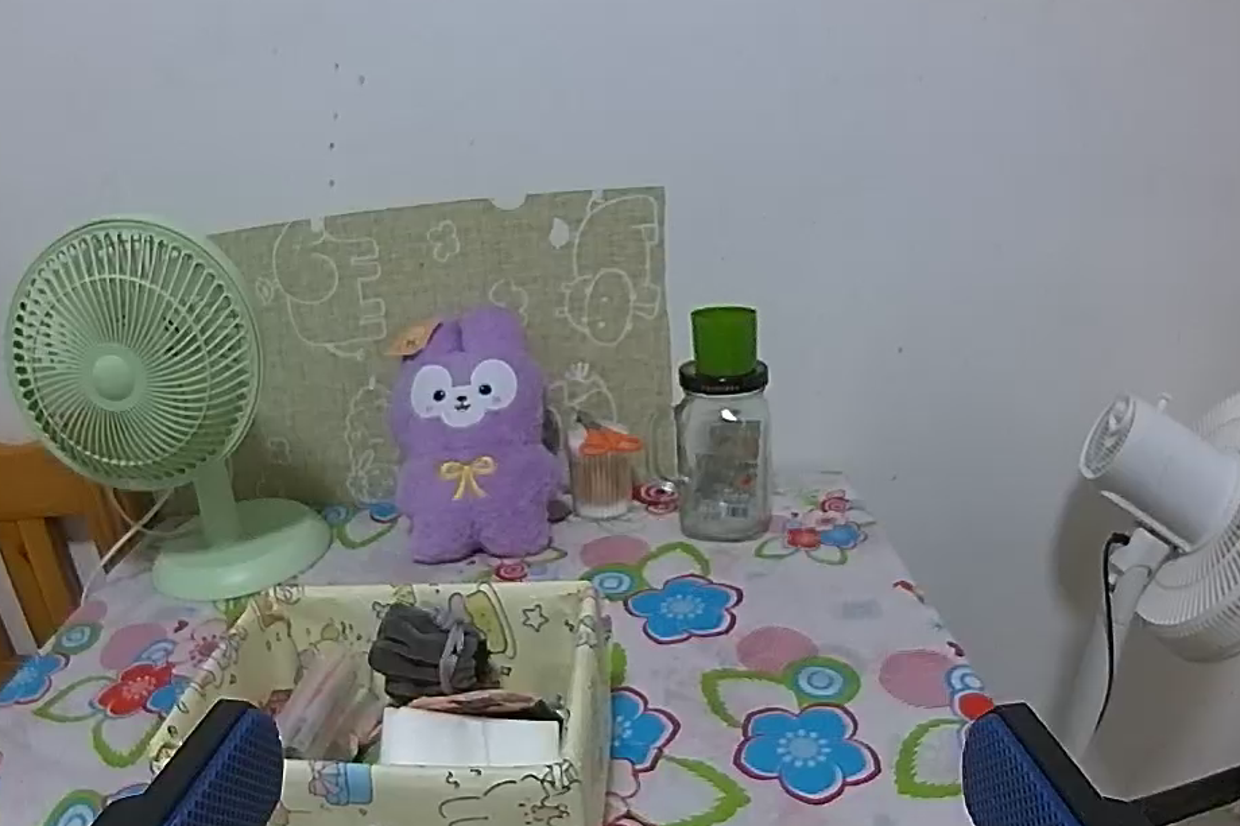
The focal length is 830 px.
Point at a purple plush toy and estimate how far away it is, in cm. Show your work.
Position in the image: (480, 477)
Edge pixels: (398, 441), (542, 429)
Span in the image = √((542 − 398)² + (441 − 429)²) = 144 px
Physical span ≈ 12.2 cm
Depth = focal length × physical span ÷ span in the image = 830 × 12.2 ÷ 144 = 70.3 cm
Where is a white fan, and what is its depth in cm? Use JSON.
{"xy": [1236, 501], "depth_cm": 62.2}
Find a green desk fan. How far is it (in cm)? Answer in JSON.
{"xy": [128, 325], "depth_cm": 50.7}
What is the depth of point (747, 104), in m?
0.687
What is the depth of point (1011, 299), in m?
0.760
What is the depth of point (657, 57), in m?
0.669
